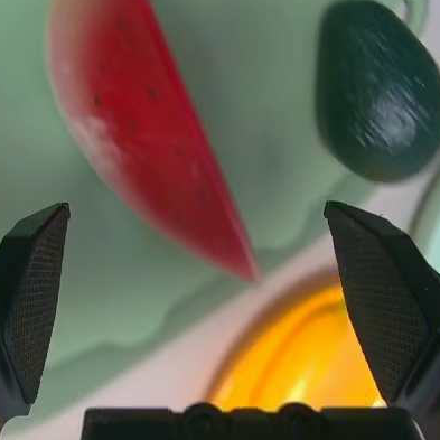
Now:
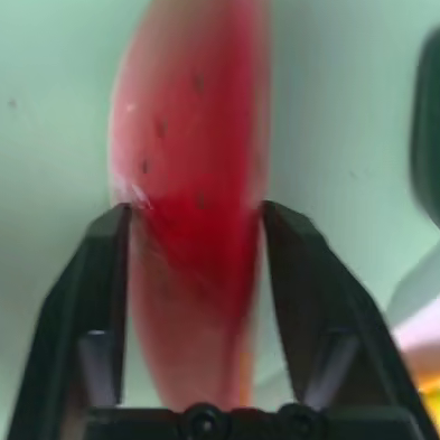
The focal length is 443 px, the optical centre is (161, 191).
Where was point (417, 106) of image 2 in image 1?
[315, 60]
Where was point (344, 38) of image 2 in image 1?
[258, 5]
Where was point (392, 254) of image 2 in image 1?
[299, 175]
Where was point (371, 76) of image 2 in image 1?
[279, 35]
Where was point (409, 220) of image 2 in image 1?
[311, 148]
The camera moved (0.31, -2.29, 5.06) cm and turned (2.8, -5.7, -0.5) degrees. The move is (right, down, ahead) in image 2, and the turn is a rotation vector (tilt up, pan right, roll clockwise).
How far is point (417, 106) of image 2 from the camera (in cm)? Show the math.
Match in image 1: (315, 60)
Lens distortion: small
Without the rotation = (315, 60) rotated by (-2.8, 5.7, 0.5) degrees = (365, 80)
Shift in x = 365 - 417 = -52 px
Pixels from centre = 365 - 161 = 204 px
Depth = (focal length * move right - pixels from centre * move ahead) / shift = (443 * 0.31 - 204 * 5.06) / (-52) = (137.33 - 1032.24) / (-52) = -894.91 / (-52) = 17.2 cm
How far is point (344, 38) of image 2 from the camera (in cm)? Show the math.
Match in image 1: (258, 5)
Lens distortion: small
Without the rotation = (258, 5) rotated by (-2.8, 5.7, 0.5) degrees = (305, 26)
Shift in x = 305 - 344 = -39 px
Pixels from centre = 305 - 161 = 144 px
Depth = (focal length * move right - pixels from centre * move ahead) / shift = (443 * 0.31 - 144 * 5.06) / (-39) = (137.33 - 728.64) / (-39) = -591.31 / (-39) = 15.2 cm
